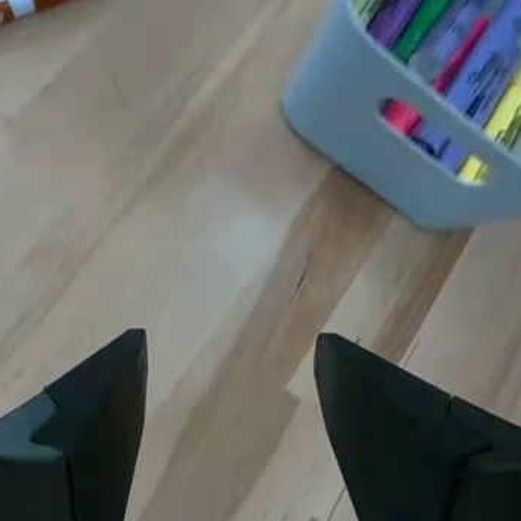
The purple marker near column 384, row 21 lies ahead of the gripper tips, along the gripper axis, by 7.2 inches.
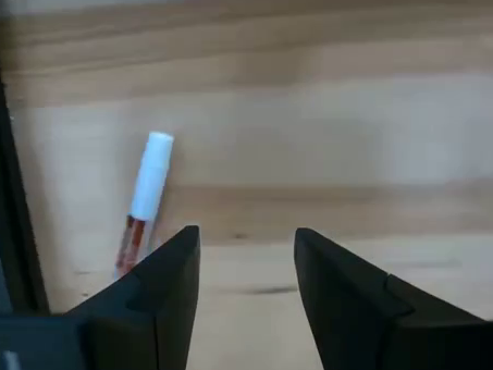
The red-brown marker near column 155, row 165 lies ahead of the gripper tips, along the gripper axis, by 0.8 inches.
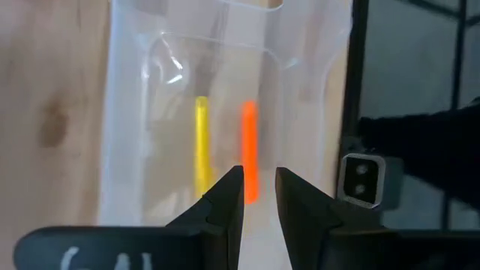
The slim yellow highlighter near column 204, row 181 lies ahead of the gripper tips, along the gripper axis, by 3.3 inches.
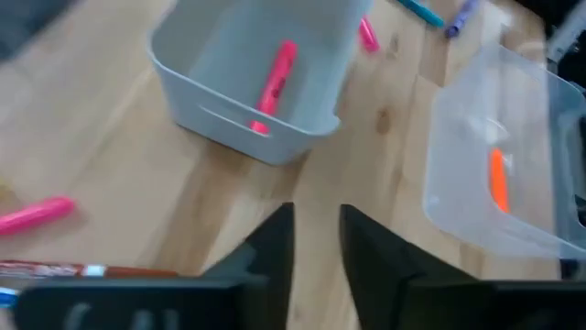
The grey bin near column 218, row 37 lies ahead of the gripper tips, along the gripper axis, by 8.9 inches.
